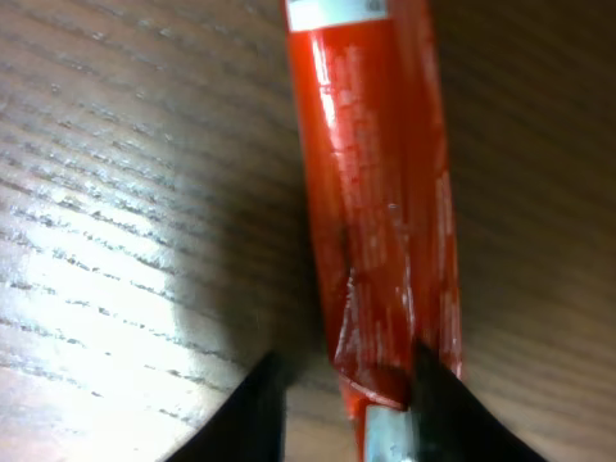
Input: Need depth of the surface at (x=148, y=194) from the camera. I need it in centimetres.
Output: Roughly 8.3cm.
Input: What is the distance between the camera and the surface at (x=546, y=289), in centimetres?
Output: Roughly 9.9cm.
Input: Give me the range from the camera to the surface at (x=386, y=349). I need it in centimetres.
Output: Roughly 8.7cm.
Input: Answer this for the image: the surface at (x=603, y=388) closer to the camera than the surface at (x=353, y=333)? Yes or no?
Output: No.
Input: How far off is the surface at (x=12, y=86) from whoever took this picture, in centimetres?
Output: Roughly 7.5cm.
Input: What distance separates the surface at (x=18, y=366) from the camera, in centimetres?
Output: Roughly 9.1cm.
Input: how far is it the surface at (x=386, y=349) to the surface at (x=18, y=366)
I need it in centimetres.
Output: Roughly 7.8cm.
